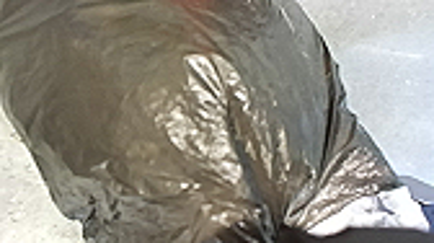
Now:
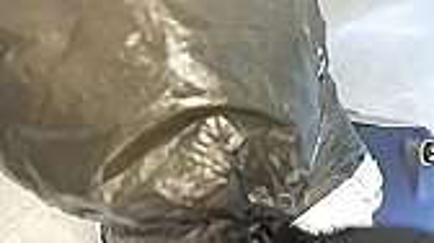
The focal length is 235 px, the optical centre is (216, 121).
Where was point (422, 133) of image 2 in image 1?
out of view
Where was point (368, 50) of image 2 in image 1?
[388, 92]
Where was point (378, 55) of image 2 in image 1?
[398, 98]
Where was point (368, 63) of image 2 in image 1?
[388, 105]
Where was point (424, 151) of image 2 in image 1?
out of view
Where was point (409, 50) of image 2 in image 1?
[428, 93]
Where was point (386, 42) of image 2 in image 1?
[406, 85]
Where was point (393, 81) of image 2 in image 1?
[412, 124]
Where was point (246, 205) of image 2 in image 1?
out of view
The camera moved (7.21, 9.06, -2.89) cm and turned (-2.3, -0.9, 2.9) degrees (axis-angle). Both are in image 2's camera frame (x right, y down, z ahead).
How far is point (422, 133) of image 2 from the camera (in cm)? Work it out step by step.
In image 1: out of view, so can't triangulate
Depth by eye ≈ 47.0 cm
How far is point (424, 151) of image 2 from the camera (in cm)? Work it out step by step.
In image 1: out of view, so can't triangulate
Depth by eye ≈ 46.4 cm
